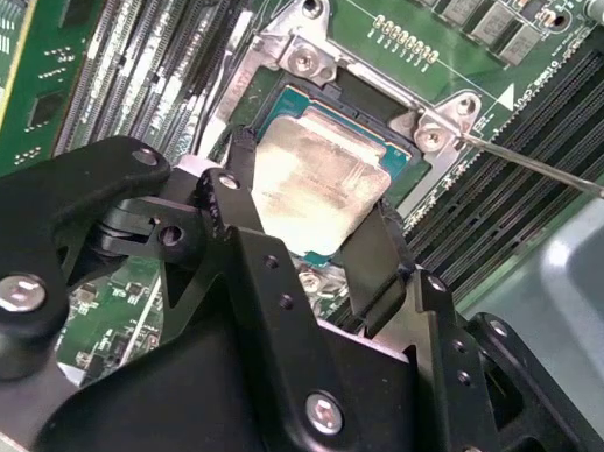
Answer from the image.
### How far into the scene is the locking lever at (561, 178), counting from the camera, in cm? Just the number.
15.6

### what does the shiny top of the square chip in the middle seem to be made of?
it looks like it's made of metal.

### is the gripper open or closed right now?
it's open, with a gap between its fingers.

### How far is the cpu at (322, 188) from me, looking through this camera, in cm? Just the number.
14.6

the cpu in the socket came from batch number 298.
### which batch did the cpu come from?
it came from batch number 298.

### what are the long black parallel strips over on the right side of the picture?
they look like memory slots on the circuit board.

